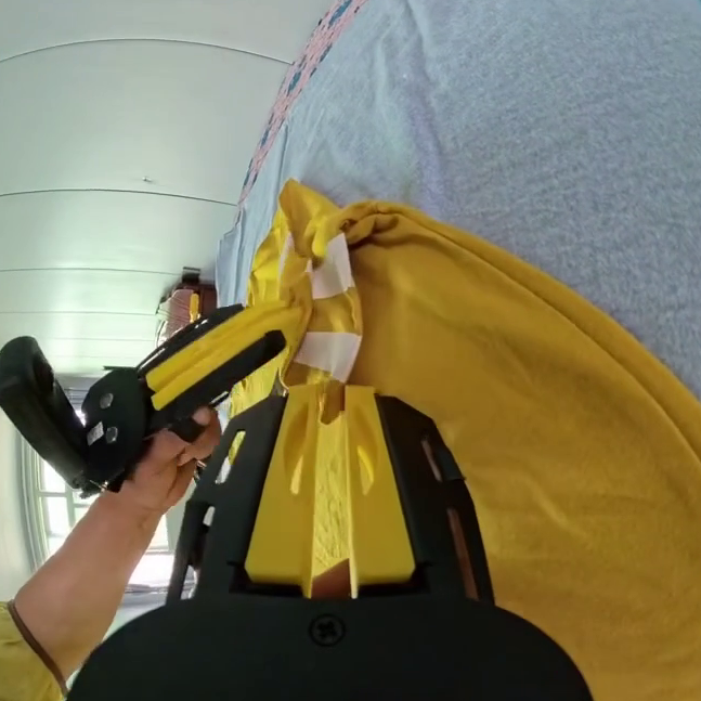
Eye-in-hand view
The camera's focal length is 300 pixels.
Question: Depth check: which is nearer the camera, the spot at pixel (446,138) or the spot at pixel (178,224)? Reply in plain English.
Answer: Of the two, the spot at pixel (446,138) and the spot at pixel (178,224), the one nearest the camera is the spot at pixel (446,138).

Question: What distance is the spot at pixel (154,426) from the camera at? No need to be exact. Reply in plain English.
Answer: In camera coordinates, the spot at pixel (154,426) has a depth of 14 cm.

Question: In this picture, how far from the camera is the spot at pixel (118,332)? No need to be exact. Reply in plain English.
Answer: In camera coordinates, the spot at pixel (118,332) has a depth of 194 cm.

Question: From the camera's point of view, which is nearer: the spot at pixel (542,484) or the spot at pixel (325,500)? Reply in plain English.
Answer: Checking the spot at pixel (542,484) against the spot at pixel (325,500), the one with less depth is the spot at pixel (542,484).

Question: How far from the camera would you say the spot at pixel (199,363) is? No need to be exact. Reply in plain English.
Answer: The range from the camera to the spot at pixel (199,363) is 15 cm.

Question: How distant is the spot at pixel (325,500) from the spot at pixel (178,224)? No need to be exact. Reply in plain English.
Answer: Measured in 3D, the distance from the spot at pixel (178,224) to the spot at pixel (325,500) is 130 cm.

